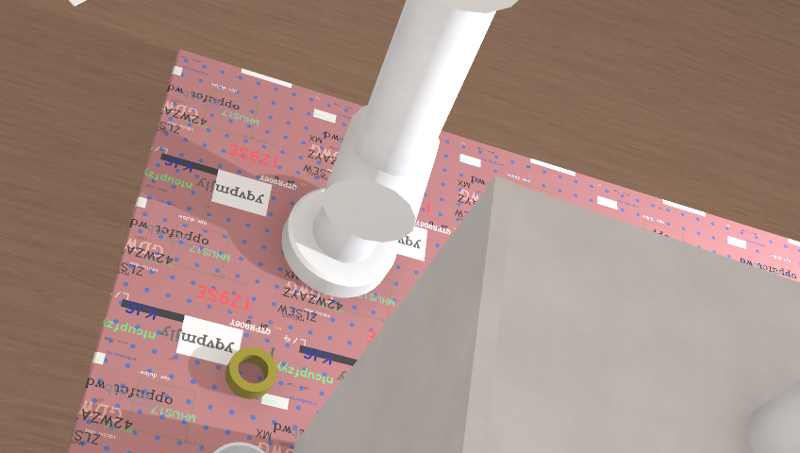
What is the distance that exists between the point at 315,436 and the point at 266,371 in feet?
0.433

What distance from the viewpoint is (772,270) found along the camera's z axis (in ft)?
5.172

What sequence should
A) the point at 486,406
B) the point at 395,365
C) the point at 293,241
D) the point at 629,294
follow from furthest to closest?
the point at 293,241 > the point at 395,365 > the point at 629,294 > the point at 486,406

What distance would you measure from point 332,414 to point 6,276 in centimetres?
125.1

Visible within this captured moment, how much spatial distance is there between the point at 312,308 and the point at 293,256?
6.1cm

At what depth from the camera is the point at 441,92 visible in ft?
3.500

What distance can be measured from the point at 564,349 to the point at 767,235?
938 mm

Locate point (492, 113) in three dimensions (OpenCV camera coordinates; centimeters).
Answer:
(21.7, -26.3, 277.0)

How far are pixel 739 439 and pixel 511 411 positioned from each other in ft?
0.531

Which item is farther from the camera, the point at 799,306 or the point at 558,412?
the point at 799,306

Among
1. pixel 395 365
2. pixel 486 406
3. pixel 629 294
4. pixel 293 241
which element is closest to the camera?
pixel 486 406

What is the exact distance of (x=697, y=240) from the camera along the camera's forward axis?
1.557 metres

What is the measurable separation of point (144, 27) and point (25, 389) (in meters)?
0.868

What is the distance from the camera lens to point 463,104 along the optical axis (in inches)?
108.38

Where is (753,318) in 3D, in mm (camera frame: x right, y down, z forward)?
(247, 64, 828)

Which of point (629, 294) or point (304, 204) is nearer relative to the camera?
point (629, 294)

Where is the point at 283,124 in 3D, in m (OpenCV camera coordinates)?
(-0.139, -0.122, 1.419)

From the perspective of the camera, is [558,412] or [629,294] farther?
[629,294]

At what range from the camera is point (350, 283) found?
1296 millimetres

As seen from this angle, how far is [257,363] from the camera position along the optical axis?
1241mm

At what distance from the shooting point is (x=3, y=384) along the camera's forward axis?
2042mm

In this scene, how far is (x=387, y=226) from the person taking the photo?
1205mm

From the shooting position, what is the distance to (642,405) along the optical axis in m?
0.757
